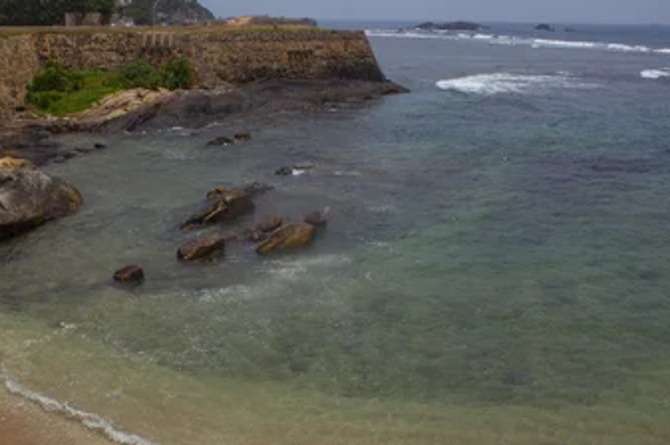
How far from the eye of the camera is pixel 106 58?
172ft

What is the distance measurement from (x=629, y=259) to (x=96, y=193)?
20.0m

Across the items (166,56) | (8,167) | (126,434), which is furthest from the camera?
(166,56)

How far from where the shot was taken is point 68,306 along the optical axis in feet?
59.1

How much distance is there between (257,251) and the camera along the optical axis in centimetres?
2250

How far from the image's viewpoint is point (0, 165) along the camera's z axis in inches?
1070

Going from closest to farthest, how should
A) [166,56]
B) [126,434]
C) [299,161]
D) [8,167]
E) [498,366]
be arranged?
[126,434], [498,366], [8,167], [299,161], [166,56]

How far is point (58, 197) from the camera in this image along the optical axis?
26070mm

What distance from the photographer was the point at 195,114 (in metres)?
47.0

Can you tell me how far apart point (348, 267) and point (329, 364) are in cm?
618

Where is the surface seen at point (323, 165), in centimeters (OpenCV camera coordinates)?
(-62, -271, 3473)

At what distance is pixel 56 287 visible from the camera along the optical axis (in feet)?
63.4

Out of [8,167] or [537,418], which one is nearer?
[537,418]

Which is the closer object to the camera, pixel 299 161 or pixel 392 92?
pixel 299 161

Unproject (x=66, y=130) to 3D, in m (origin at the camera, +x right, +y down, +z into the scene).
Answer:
(-15.70, -5.40, 41.17)

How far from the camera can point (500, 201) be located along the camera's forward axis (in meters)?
28.8

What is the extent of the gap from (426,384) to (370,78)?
52575 millimetres

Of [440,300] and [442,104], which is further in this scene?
[442,104]

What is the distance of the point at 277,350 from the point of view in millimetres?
15913

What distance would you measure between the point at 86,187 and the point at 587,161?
2414 centimetres

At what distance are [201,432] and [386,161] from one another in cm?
2462

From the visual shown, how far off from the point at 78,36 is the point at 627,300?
43799mm

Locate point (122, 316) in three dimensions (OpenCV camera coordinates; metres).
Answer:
(-5.31, 2.35, 17.47)
